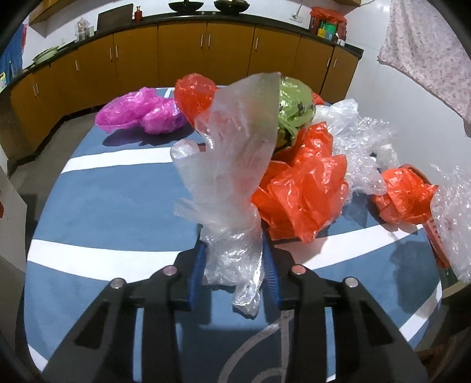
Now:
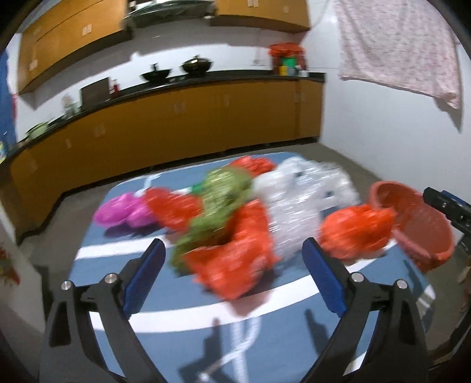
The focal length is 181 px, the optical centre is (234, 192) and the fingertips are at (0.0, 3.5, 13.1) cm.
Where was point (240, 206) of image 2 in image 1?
[307, 124]
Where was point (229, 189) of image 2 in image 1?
[298, 100]
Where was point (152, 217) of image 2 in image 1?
[172, 123]
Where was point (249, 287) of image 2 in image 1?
[328, 223]
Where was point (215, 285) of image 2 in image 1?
[291, 212]
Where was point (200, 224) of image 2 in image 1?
[276, 120]
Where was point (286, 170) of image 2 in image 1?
[347, 108]
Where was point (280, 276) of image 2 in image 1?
[336, 223]
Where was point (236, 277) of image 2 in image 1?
[320, 205]
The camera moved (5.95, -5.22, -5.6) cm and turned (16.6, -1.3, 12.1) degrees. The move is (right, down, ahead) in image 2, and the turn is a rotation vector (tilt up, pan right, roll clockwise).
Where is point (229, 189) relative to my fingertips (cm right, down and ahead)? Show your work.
Same point in image 1: (298, 100)
Lens distortion: too large to triangulate
Depth by eye ≈ 23.1 cm
Right of the camera = (x − centre x) × depth ÷ focal length = (229 − 234) × 23.1 ÷ 181 = -0.6 cm
Down from the camera = (y − centre y) × depth ÷ focal length = (189 − 192) × 23.1 ÷ 181 = -0.4 cm
Offset = (right, down, depth) − fingertips = (-0.6, -0.4, 23.1) − (0.0, 3.5, 13.1) = (-0.6, -3.9, 10.0) cm
If I closed now, would that point be between the fingertips? no
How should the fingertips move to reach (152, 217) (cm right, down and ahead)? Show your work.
Same point in image 1: (172, 123)
Lens distortion: too large to triangulate
Depth by eye ≈ 27.9 cm
Right of the camera ≈ -13.8 cm
Down from the camera ≈ 4.2 cm
Offset = (right, down, depth) − fingertips = (-13.8, 4.2, 27.9) − (0.0, 3.5, 13.1) = (-13.8, 0.7, 14.8) cm
If I closed now, would that point be between the fingertips? no
